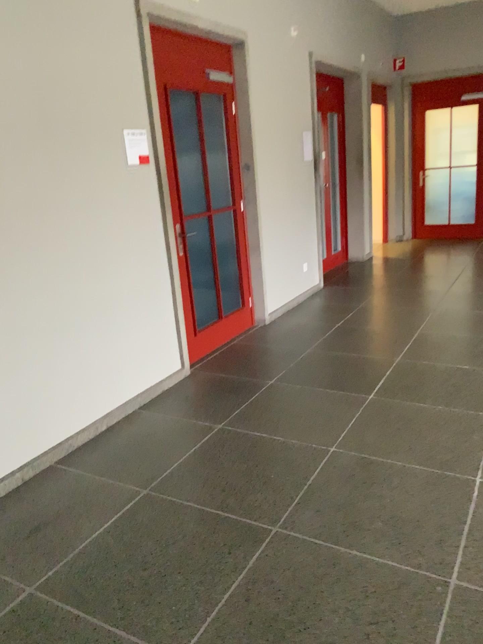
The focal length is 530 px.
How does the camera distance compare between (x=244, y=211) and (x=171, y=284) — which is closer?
(x=171, y=284)

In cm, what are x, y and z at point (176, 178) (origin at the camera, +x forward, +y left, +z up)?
(374, 45, 95)

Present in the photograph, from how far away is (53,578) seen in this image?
6.62ft

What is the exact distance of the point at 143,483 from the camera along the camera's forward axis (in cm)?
258

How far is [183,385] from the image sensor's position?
370cm

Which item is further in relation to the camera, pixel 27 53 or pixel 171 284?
pixel 171 284

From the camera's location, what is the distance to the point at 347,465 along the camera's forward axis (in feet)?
8.52

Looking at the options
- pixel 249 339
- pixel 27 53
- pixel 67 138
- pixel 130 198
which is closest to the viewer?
pixel 27 53

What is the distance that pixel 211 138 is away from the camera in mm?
4207

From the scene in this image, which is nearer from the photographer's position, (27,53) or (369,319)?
(27,53)

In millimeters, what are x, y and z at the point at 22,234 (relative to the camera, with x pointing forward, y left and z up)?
(2641, 1075, 400)

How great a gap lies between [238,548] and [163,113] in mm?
2767

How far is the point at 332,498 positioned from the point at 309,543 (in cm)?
31

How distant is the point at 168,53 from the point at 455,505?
3.26 meters

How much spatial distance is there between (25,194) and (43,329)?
690 mm

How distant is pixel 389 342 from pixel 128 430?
7.04ft

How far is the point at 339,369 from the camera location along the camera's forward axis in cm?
373

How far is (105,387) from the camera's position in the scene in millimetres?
3232

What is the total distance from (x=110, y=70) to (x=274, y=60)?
7.12ft

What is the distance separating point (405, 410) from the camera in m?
3.10

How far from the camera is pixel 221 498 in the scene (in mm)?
2422

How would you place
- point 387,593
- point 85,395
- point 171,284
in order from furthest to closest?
point 171,284 > point 85,395 > point 387,593

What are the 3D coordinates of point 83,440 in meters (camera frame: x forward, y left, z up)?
(3.02, 0.89, -0.71)
